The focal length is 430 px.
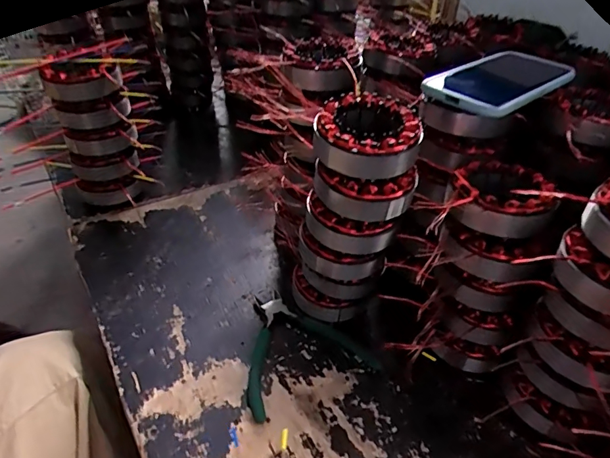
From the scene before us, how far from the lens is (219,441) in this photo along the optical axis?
363mm

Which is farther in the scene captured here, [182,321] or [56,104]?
[56,104]

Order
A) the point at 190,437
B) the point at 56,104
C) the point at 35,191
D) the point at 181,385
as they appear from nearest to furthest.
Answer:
the point at 190,437 → the point at 181,385 → the point at 56,104 → the point at 35,191

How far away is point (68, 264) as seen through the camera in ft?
4.12

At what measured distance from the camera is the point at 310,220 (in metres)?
0.40

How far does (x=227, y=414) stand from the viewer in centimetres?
38.3

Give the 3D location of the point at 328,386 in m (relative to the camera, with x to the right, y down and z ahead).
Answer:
(0.023, 0.152, 0.413)

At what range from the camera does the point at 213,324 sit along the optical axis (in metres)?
0.47

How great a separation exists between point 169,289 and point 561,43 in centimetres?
58.9

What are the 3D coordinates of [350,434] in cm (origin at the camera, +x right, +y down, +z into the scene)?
(4.0, 18.1, 37.7)

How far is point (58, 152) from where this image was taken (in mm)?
605

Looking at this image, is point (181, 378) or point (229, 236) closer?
point (181, 378)

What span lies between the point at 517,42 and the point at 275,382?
52.3 centimetres

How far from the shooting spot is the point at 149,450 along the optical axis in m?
0.35

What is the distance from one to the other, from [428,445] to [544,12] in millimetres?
585

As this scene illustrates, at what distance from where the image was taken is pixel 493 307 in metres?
0.39

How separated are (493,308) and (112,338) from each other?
1.223ft

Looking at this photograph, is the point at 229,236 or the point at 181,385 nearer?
the point at 181,385

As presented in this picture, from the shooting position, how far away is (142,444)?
1.171 ft

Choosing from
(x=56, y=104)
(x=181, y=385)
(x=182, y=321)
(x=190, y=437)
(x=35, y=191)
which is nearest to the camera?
(x=190, y=437)

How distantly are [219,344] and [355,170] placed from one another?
0.766ft

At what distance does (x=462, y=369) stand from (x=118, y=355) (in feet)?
1.11

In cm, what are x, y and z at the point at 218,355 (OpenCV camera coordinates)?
(-8.7, 12.6, 42.9)
